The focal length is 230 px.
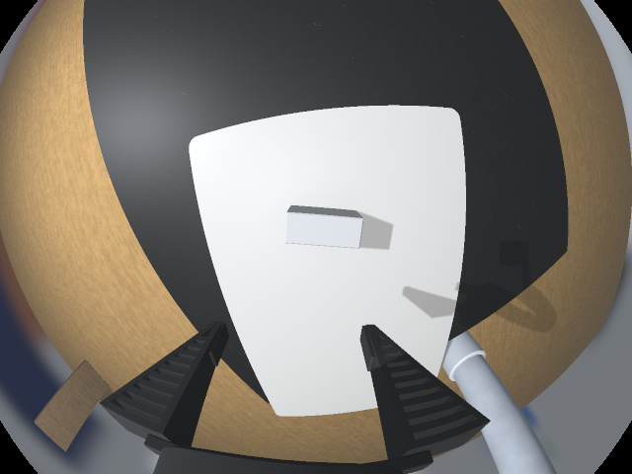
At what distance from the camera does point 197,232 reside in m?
0.267

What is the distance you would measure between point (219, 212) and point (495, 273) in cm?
42.3

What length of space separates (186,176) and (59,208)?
6.162ft

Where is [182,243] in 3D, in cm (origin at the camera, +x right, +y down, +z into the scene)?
(-18.1, 0.9, 27.1)

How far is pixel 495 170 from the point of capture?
0.243 metres

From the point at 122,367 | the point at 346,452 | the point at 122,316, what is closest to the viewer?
the point at 122,316

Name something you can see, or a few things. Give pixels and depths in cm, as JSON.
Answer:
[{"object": "block", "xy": [323, 226], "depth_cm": 21.8}]

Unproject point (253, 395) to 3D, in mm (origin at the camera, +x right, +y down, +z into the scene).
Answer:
(-452, 1143, 1319)

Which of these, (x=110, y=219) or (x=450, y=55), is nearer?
(x=450, y=55)

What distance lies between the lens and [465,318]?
0.314 m

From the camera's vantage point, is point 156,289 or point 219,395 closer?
point 156,289

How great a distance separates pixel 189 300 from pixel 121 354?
2008 millimetres

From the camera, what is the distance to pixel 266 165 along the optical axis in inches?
9.60

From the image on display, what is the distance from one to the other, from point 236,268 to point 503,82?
479mm

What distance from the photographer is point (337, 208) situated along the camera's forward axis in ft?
0.843

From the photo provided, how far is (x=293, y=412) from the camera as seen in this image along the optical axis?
380 mm

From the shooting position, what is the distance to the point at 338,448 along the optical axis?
1656 mm

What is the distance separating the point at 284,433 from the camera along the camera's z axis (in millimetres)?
1514
